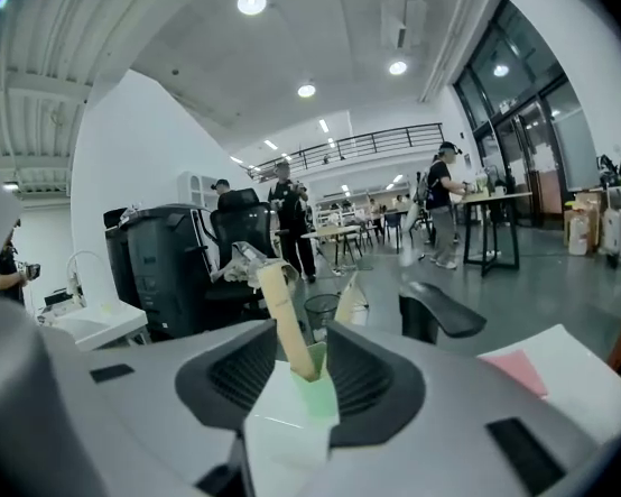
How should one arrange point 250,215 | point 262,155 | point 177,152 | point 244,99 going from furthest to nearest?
1. point 262,155
2. point 244,99
3. point 177,152
4. point 250,215

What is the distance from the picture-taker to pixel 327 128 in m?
5.26

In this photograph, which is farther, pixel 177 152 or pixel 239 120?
pixel 239 120

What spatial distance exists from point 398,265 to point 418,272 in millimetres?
396

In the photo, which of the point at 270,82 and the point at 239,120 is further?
the point at 239,120

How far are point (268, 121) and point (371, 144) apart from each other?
365.9 cm

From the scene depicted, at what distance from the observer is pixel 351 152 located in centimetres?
523.7

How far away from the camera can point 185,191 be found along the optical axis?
209.4 cm

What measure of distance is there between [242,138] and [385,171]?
17.292 ft

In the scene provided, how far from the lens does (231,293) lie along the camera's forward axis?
35.51 inches

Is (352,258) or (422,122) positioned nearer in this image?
(352,258)

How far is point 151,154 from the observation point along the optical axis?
1593 millimetres

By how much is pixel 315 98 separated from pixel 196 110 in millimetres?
3971

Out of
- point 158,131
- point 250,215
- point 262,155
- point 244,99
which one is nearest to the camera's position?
point 250,215

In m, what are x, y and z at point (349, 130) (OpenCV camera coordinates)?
(1.434, -4.196, 5.208)

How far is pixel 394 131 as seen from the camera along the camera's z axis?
452.0 centimetres

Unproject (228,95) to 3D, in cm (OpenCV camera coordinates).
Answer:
(-251.5, -469.6, 371.7)

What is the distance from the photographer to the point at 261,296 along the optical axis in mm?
909

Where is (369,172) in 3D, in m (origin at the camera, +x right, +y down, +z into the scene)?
(1.994, -2.526, 5.194)

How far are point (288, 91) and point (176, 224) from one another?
222.61 inches

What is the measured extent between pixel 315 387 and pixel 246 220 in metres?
1.32

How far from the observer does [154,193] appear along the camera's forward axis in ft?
5.55

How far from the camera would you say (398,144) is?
4549 mm
